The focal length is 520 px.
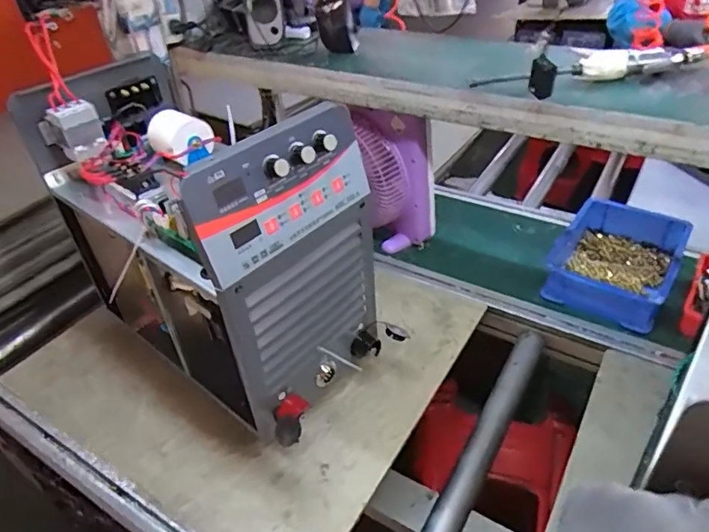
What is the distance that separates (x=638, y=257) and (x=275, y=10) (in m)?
0.903

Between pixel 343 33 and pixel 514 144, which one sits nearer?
pixel 343 33

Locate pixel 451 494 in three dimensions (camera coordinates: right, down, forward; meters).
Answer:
(0.138, 0.323, 0.734)

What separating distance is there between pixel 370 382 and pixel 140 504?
38.7cm

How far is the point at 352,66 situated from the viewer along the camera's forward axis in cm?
100.0

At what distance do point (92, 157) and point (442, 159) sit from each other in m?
0.970

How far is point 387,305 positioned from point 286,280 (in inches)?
15.62

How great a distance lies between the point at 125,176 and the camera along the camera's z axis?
780 millimetres

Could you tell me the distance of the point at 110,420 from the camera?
0.883 m

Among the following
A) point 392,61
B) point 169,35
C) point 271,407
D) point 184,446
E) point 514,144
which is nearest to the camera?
point 271,407

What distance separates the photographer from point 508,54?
0.924 meters

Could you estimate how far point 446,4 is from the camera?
3.862 ft

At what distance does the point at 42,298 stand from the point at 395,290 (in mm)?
741

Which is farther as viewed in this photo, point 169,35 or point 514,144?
point 514,144

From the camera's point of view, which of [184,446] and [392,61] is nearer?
[184,446]

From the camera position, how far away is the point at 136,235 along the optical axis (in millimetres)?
702

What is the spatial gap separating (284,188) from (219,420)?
43.3 centimetres

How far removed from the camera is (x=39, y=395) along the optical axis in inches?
36.52

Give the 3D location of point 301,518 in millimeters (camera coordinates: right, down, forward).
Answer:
(-73, 346, 711)

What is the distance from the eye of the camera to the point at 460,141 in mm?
1494

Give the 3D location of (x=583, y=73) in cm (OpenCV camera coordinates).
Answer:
(36.7, -30.8, 81.6)

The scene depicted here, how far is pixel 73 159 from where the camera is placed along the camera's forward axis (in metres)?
0.828

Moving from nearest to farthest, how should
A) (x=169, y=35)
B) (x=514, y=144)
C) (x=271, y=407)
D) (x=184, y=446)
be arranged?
(x=271, y=407) → (x=184, y=446) → (x=169, y=35) → (x=514, y=144)
